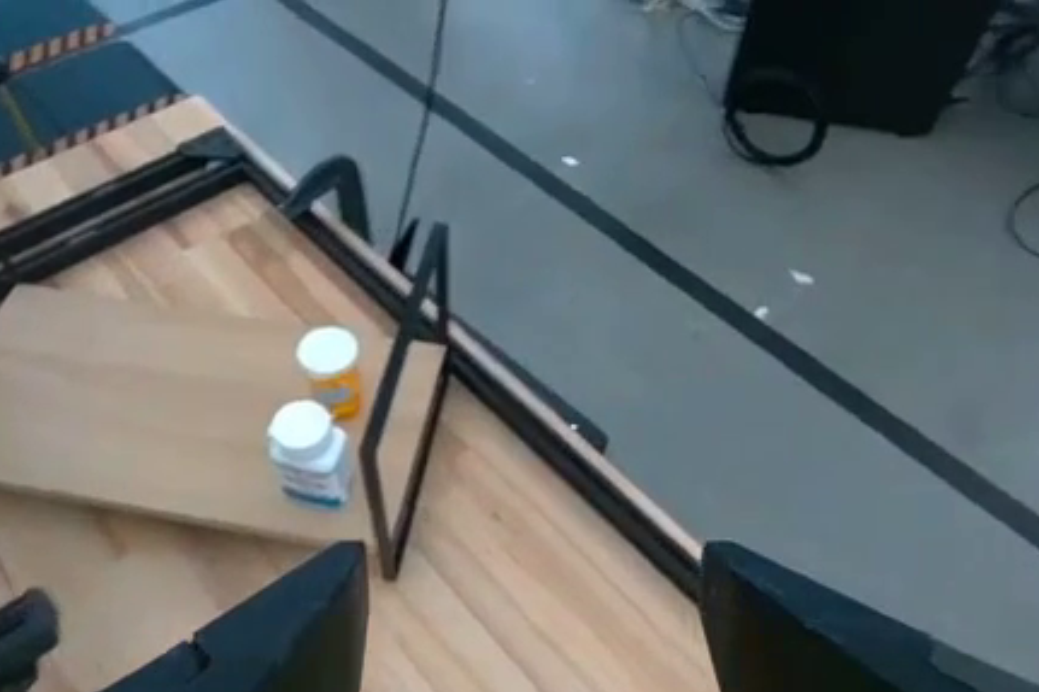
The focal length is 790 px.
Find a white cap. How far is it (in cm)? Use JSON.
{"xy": [326, 348], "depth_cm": 58.3}
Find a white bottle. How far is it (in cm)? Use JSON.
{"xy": [307, 440], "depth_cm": 51.7}
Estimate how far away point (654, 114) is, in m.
2.37
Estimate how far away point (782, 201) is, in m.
2.14
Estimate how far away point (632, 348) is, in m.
1.85
